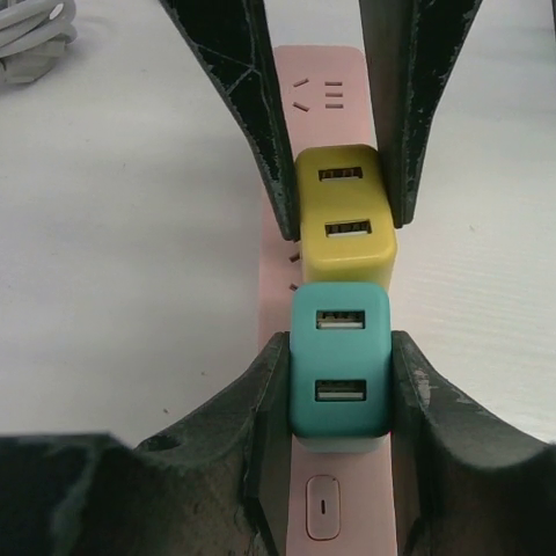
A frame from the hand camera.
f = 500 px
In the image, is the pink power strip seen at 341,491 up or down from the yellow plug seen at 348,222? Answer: down
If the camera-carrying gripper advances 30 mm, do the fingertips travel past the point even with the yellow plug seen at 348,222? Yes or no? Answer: yes
